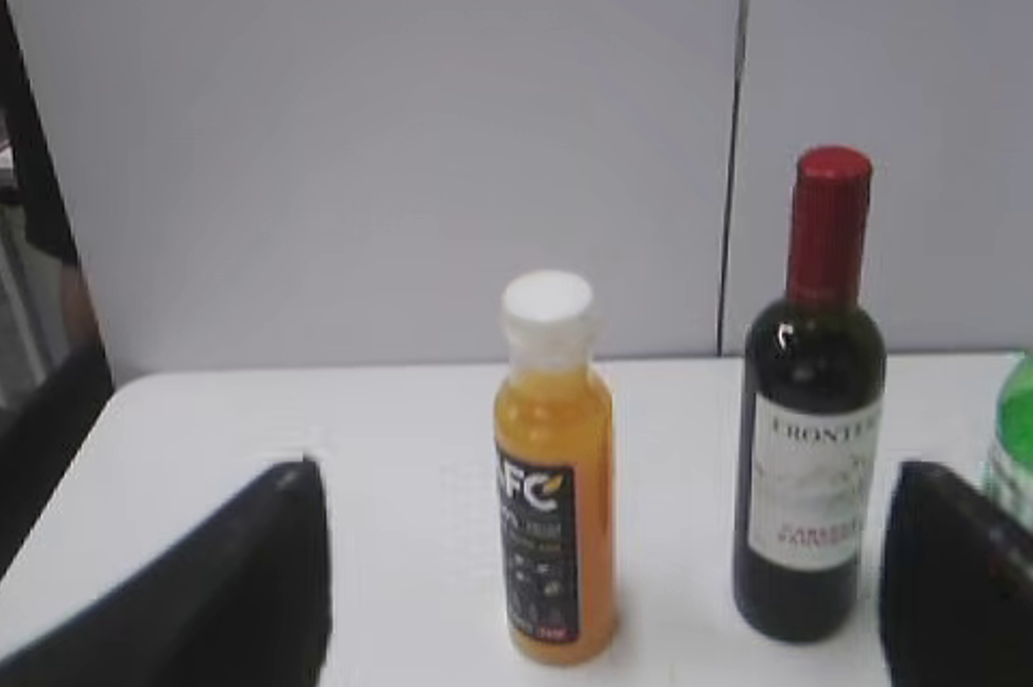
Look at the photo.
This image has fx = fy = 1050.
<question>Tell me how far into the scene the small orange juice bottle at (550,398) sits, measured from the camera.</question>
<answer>I'd estimate 40.9 cm.</answer>
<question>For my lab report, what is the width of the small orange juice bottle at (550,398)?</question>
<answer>My estimate is 4.6 cm.</answer>
